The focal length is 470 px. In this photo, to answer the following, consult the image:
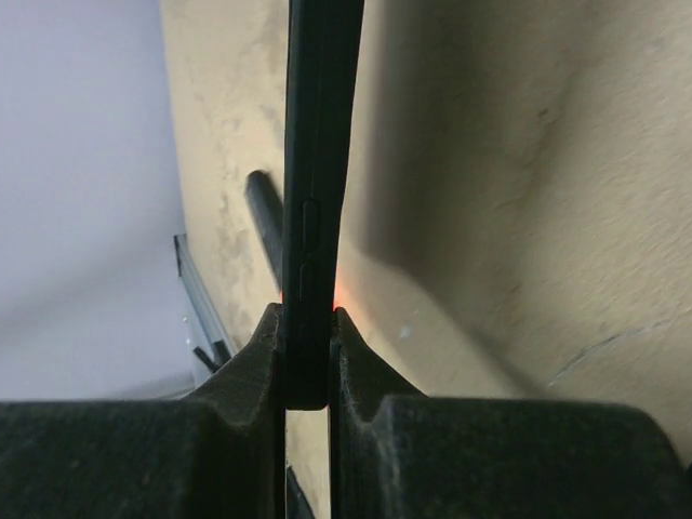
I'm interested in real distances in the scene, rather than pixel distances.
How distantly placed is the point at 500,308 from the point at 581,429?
98 mm

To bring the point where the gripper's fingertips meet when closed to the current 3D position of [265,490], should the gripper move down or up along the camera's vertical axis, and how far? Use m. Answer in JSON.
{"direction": "down", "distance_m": 0.017}

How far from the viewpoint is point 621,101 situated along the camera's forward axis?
0.09 metres

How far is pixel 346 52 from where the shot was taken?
0.08 m

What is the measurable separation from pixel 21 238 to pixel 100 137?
0.494 feet

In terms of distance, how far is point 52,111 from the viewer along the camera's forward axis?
454 millimetres

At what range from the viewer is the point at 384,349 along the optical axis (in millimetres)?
191

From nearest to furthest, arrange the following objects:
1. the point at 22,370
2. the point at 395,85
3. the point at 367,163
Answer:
the point at 395,85
the point at 367,163
the point at 22,370

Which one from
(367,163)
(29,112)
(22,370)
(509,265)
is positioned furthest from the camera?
(22,370)

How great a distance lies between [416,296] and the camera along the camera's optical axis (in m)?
0.16

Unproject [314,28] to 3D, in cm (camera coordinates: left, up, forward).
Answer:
(0.5, 3.8, 7.8)

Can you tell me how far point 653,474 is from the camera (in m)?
0.03

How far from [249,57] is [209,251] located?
0.816 feet

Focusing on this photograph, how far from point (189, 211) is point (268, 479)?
48.1cm

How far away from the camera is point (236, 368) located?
9.2cm

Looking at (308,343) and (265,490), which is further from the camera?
(308,343)

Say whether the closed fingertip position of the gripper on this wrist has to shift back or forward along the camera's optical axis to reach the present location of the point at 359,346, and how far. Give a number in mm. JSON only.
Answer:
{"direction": "back", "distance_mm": 42}

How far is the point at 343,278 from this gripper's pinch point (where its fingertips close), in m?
0.06

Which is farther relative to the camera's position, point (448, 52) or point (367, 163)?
point (367, 163)

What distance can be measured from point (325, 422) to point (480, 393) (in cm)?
14.8

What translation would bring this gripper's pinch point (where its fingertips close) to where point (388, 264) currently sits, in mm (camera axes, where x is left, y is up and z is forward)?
(-27, 16, 25)

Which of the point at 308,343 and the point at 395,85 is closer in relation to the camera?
the point at 308,343

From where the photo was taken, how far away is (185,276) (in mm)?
613

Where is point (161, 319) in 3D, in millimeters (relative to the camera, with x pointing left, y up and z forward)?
(272, -88, 672)

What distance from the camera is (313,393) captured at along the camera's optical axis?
0.375 feet

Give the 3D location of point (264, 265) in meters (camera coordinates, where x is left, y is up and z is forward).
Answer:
(0.054, -0.004, 0.308)

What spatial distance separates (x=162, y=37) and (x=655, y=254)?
470 mm
